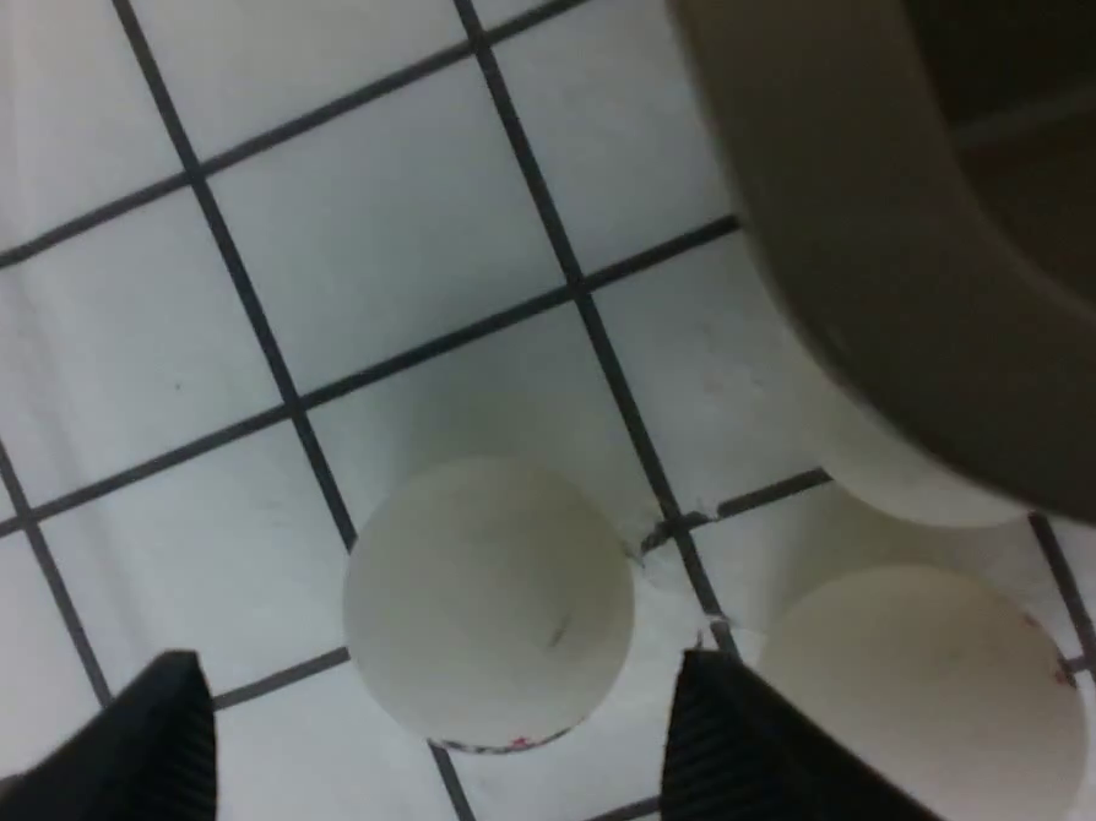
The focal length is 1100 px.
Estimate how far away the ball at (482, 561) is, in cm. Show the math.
True size ≈ 3.9 cm
Opposite edges: (451, 461), (539, 746)
Apparent size = √((539 − 451)² + (746 − 461)²) = 298 px
Depth = focal length × true size / apparent size = 1100 × 3.9 / 298 = 14.4 cm
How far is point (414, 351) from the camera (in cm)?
16.9
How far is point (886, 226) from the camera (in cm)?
7.7
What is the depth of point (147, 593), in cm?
17.6
